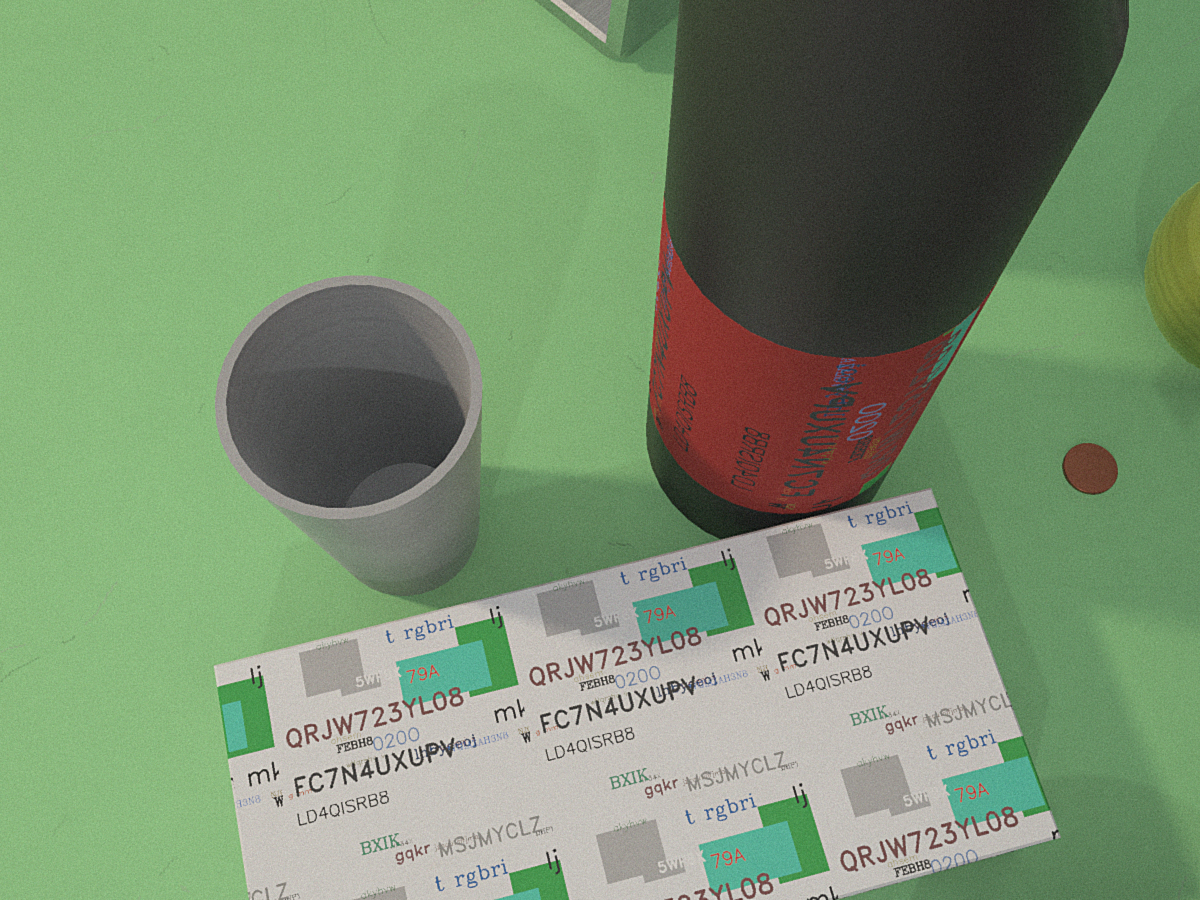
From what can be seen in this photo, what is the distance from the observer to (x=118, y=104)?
53.0 cm

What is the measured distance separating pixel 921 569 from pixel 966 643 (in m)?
0.026

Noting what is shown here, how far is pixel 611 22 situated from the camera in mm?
513

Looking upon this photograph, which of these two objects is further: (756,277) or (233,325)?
(233,325)

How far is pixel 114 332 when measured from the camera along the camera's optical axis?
492 mm

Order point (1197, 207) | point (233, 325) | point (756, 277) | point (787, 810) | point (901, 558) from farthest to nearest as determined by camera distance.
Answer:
point (233, 325), point (1197, 207), point (901, 558), point (787, 810), point (756, 277)

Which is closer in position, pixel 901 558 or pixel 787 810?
pixel 787 810

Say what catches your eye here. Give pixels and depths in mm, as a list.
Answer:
- box (646,731): 393 mm
- cup (361,426): 438 mm

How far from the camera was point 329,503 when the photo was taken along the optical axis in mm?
446

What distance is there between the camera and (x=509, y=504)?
0.467 m

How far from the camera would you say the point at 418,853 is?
1.249ft

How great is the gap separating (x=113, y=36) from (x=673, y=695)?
1.182ft

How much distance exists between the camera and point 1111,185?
0.515m

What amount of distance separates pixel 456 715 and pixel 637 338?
0.539ft

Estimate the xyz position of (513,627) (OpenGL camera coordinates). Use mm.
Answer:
(-27, -55, -405)

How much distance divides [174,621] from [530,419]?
142 millimetres

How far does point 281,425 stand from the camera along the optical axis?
39.8cm

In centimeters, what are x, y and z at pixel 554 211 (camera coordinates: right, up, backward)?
(-1.8, 9.2, -51.1)
